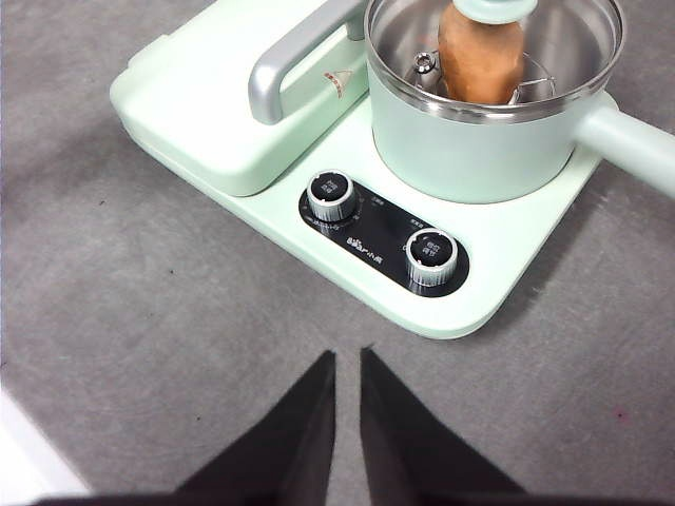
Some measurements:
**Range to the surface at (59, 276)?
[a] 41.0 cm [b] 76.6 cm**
a

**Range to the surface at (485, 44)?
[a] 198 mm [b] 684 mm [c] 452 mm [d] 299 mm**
d

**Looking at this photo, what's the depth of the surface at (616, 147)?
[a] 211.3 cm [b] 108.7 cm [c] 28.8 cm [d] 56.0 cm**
c

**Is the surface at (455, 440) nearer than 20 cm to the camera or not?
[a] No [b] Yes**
b

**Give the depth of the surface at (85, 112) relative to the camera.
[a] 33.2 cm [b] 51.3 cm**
b

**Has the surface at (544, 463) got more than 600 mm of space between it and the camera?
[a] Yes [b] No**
b

